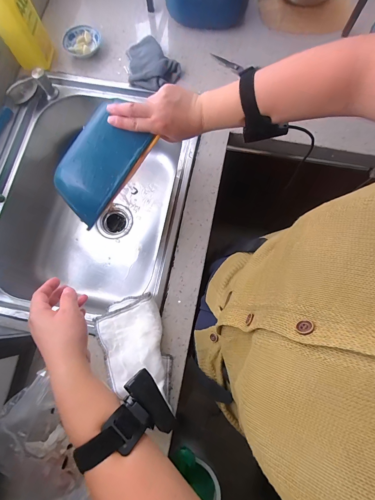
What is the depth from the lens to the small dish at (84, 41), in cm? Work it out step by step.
Opposite edges: (62, 41), (101, 41)
True size across the view ≈ 9.8 cm
Size in pixels = 101 - 62 = 39 px
Focal length ≈ 260 px
Depth = focal length × true size / size in pixels = 260 × 9.8 / 39 = 65.3 cm
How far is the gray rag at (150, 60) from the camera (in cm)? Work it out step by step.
Opposite edges: (152, 36), (152, 91)
True size across the view ≈ 13.7 cm
Size in pixels = 91 - 36 = 55 px
Depth = focal length × true size / size in pixels = 260 × 13.7 / 55 = 64.8 cm
